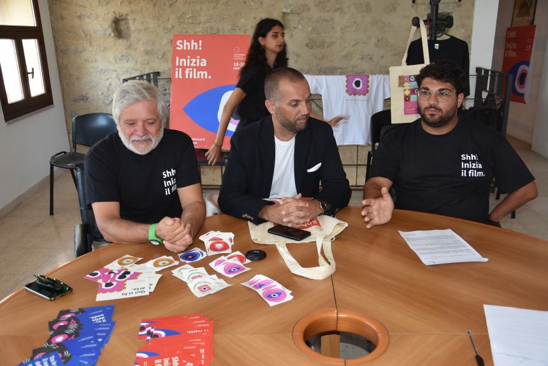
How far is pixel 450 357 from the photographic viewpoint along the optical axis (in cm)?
117

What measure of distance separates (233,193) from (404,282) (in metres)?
0.96

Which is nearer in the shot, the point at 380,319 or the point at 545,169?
the point at 380,319

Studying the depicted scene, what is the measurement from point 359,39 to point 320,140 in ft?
10.4

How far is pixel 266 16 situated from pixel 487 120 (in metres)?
2.67

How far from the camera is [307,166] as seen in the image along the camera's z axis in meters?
2.39

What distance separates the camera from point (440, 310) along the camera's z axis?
137 cm

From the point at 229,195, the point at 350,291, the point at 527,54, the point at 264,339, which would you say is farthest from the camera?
the point at 527,54

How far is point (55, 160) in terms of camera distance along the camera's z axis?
13.7ft

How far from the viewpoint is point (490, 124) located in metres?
3.91

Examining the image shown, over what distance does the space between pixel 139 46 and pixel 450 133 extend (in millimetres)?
4134

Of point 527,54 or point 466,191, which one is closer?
point 466,191

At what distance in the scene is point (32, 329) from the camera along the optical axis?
1307 mm

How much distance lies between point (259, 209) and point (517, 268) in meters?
1.04

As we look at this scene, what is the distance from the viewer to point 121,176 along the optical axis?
2148 mm

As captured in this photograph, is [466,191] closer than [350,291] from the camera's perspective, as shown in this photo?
No

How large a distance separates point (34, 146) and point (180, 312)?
4422 millimetres

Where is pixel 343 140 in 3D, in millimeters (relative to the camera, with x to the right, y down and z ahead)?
(746, -457, 4840)

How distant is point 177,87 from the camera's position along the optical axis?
4.96m

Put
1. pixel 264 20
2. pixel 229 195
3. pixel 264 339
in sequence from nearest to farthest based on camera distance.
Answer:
pixel 264 339 → pixel 229 195 → pixel 264 20

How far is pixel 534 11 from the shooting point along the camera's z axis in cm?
649

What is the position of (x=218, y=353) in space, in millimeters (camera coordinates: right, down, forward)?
(-146, 451, 1196)

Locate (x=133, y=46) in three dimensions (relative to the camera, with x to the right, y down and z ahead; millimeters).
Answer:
(-1666, -1617, 5367)
